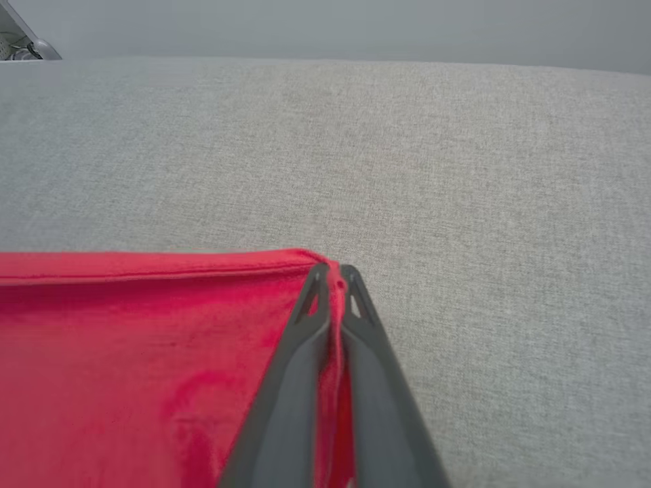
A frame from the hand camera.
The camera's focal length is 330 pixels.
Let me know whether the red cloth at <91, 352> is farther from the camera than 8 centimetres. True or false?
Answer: True.
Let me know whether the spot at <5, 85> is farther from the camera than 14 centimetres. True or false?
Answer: True.
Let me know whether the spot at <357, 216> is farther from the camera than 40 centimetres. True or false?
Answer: False.
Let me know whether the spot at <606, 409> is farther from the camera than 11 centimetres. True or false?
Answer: True.
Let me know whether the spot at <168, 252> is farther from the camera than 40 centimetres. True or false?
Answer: False.
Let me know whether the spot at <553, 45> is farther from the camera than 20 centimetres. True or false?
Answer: True.
